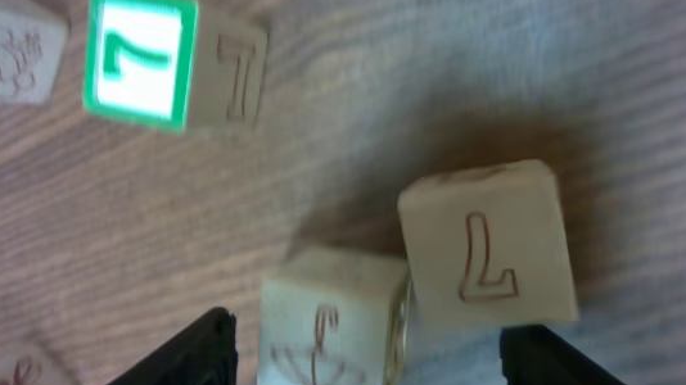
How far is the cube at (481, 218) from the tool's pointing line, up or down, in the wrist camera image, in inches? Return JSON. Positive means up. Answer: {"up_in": 1.2}
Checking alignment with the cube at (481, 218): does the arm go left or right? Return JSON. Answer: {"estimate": "right"}
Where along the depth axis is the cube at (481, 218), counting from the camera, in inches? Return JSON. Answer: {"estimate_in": 3.1}
